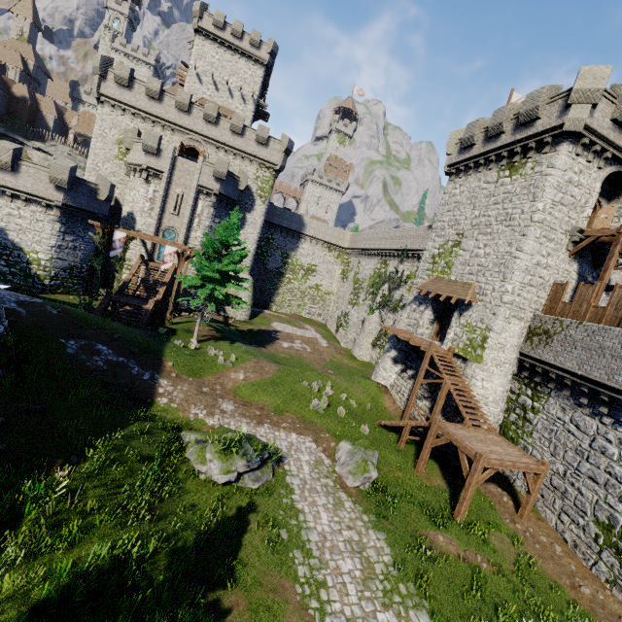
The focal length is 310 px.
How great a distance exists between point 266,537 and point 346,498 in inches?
178

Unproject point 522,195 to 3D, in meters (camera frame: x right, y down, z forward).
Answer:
(13.13, -7.15, 19.31)

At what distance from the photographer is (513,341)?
1853cm

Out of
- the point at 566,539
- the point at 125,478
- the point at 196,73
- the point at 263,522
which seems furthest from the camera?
the point at 196,73

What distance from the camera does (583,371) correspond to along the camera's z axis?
49.4 ft

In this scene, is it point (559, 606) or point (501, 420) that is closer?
point (559, 606)

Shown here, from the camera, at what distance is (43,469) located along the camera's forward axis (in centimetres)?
858

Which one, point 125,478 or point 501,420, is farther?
point 501,420

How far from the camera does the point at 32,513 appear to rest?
25.4 ft

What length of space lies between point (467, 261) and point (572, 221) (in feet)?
19.8

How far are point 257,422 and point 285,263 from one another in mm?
35065

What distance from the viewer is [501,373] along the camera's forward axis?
1862 centimetres

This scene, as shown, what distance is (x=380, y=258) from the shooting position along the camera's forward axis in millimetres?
40656

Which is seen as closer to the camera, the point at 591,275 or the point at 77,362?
the point at 77,362

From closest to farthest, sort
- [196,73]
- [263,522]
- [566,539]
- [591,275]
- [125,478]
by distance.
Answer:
[125,478], [263,522], [566,539], [591,275], [196,73]

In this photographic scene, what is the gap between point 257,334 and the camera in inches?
1385

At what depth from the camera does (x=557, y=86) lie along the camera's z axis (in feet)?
61.2

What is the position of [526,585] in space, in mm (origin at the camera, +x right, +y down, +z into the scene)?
(8068, 10290, 11656)

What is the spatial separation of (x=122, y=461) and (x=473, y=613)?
41.2 feet

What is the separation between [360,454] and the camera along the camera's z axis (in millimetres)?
15500

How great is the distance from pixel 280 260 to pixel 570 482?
1651 inches

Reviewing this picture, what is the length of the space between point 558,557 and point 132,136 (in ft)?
148

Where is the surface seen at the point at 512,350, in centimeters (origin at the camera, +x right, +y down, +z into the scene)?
(1207, 236, 1861)
